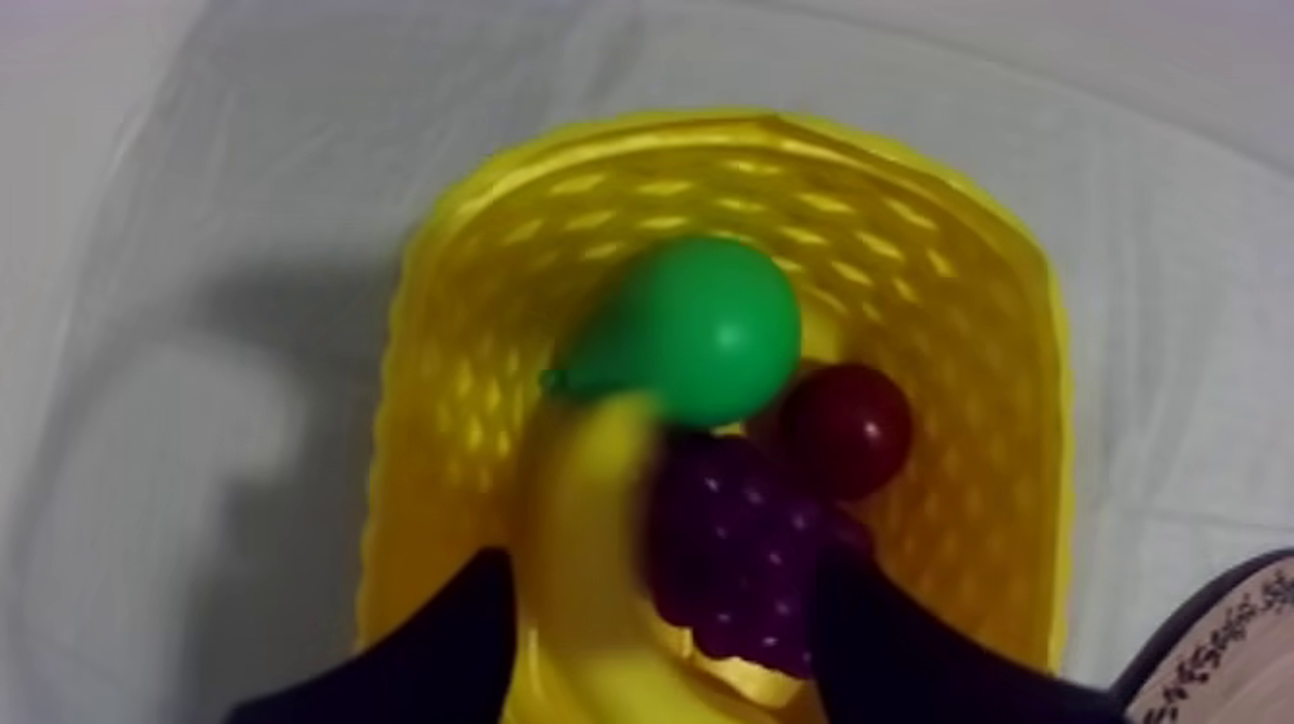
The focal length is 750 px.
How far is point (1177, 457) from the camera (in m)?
0.313
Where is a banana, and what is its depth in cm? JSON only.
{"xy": [584, 559], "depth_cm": 25.2}
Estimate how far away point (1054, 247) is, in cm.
33.7
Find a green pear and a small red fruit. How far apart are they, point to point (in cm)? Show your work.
Green pear: at (709, 328), depth: about 25.6 cm
Small red fruit: at (844, 428), depth: about 26.8 cm
Gap across the image: about 6.2 cm
Depth gap = 26.8 - 25.6 = 1.2 cm
Distance = sqrt(gap across the image^2 + depth gap^2) = sqrt(6.2^2 + 1.2^2) = 6.3 cm
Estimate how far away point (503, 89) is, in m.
0.351
